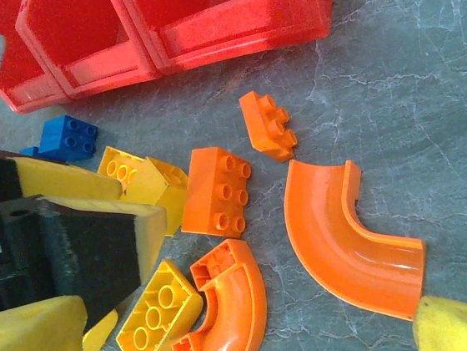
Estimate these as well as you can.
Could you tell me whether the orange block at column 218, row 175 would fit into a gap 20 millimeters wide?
no
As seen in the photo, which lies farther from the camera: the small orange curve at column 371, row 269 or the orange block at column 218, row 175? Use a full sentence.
Of the two, the small orange curve at column 371, row 269 and the orange block at column 218, row 175, the farther is the orange block.
